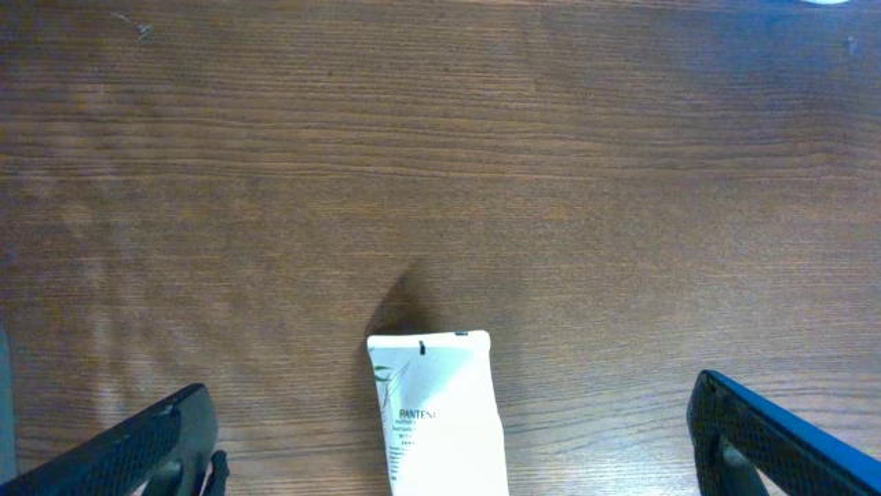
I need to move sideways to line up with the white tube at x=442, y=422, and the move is 0.1 centimetres to the right.
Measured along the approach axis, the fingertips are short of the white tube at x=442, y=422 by 9.7 centimetres.
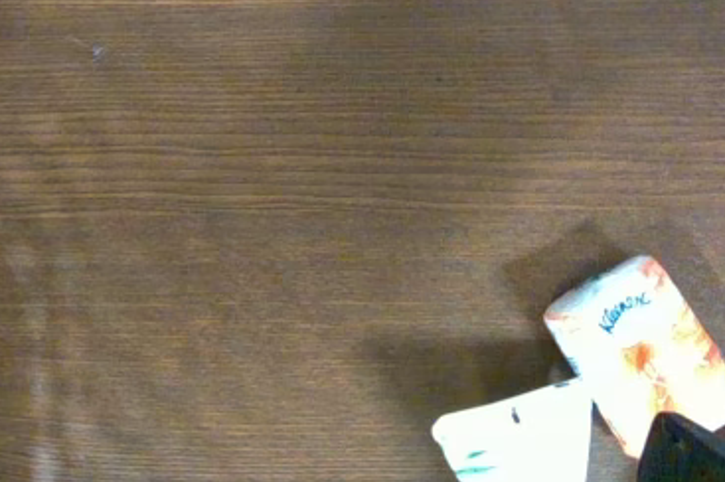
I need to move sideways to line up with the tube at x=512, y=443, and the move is 9.5 centimetres to the right.
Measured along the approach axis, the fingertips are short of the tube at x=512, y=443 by 13.0 centimetres.
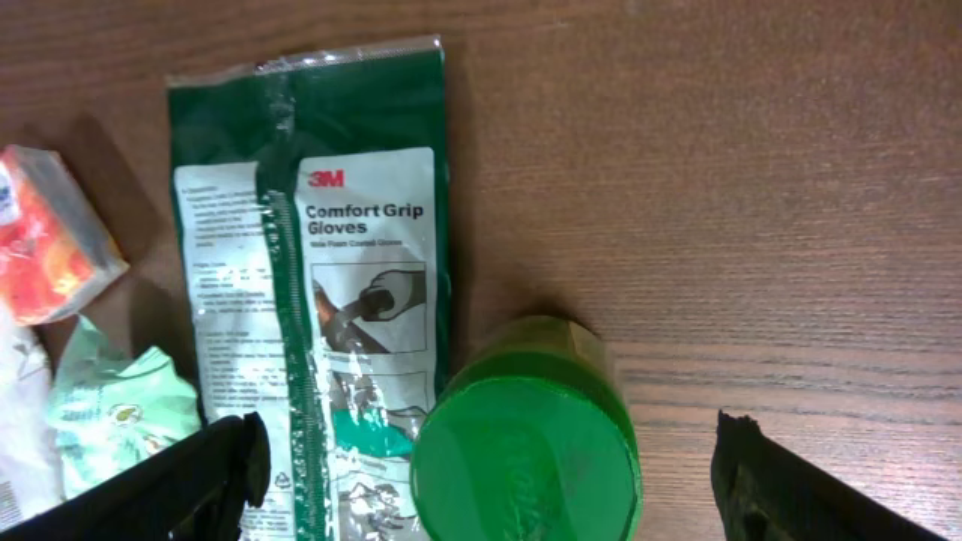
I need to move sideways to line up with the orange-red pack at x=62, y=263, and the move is 19.8 centimetres to the left.
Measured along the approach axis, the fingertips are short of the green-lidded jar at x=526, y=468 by 2.8 centimetres.
